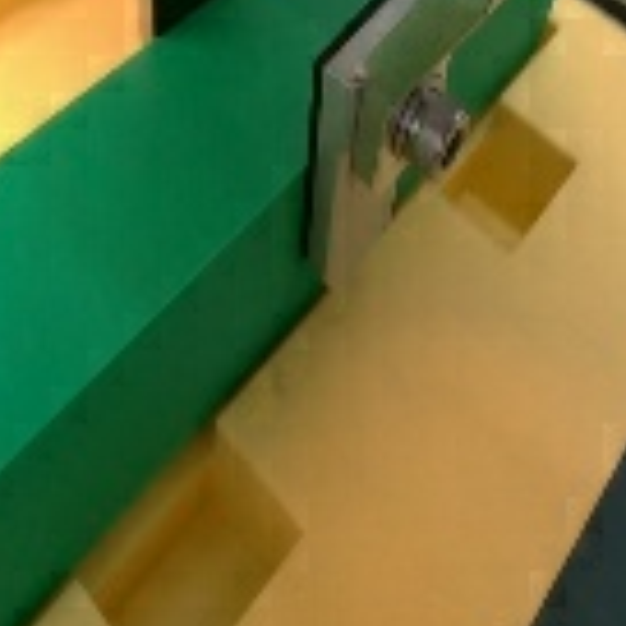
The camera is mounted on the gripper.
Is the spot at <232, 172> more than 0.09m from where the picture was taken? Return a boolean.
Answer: true
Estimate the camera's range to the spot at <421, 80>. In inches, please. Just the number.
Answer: 4.4
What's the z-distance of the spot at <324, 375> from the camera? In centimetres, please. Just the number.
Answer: 14.4
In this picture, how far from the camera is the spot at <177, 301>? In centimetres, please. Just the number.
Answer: 10.7
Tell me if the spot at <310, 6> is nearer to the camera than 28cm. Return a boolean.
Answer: true
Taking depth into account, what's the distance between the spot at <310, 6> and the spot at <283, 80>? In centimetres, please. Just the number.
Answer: 2.0
